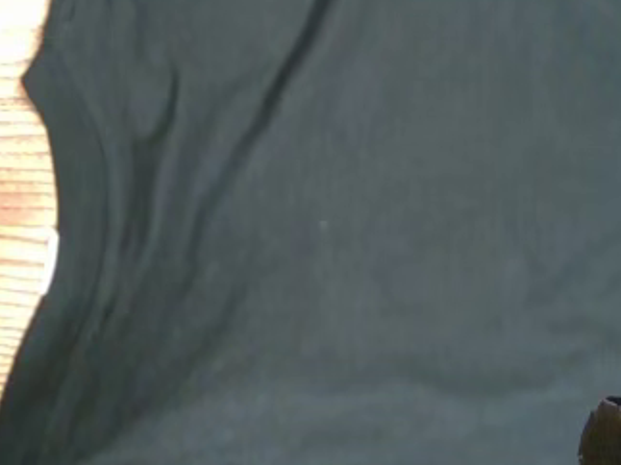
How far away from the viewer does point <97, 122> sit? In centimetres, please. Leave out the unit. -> 26.1
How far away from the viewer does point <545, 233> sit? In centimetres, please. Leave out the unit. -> 34.1
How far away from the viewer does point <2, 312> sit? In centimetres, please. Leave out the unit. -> 25.5
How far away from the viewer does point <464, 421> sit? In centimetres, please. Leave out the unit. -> 33.2
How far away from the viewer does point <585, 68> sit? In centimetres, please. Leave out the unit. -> 34.2
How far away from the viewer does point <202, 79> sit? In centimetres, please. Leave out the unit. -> 27.4
